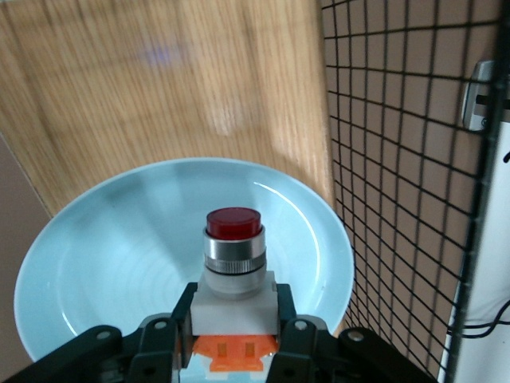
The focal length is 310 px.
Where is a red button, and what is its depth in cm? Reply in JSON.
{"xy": [229, 223], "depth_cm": 12.2}
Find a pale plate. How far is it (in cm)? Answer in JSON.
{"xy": [114, 261], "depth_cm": 17.1}
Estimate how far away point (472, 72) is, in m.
0.086
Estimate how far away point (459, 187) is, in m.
0.102
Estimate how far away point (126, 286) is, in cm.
18.1
